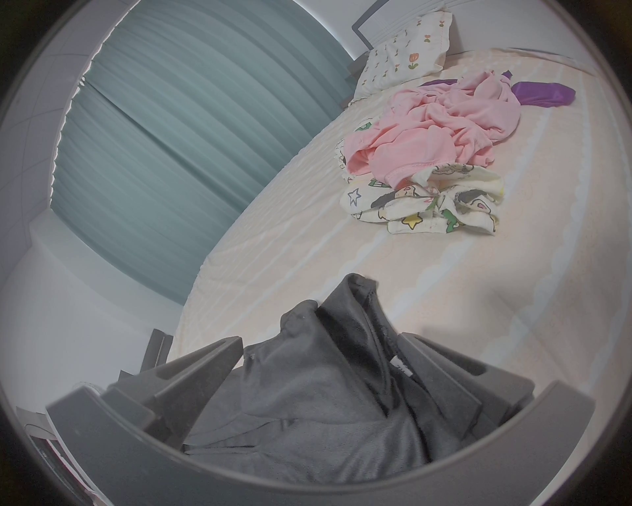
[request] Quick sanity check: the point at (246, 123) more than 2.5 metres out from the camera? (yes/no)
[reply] No.
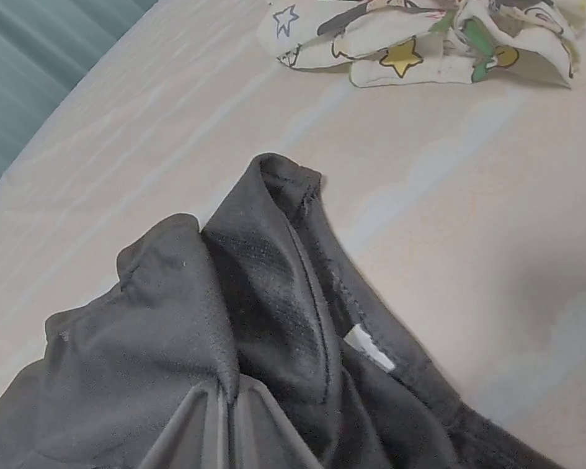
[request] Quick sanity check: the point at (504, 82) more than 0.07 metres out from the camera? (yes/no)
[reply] Yes.
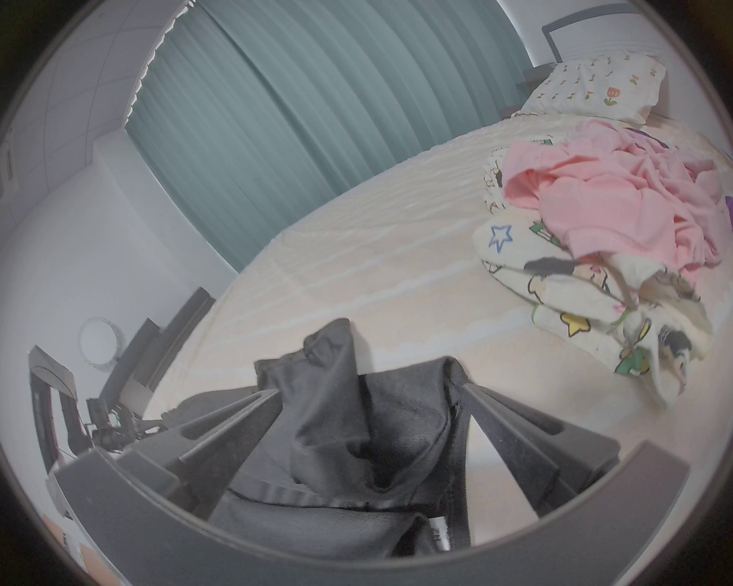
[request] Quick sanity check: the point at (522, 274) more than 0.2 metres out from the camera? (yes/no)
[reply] No.
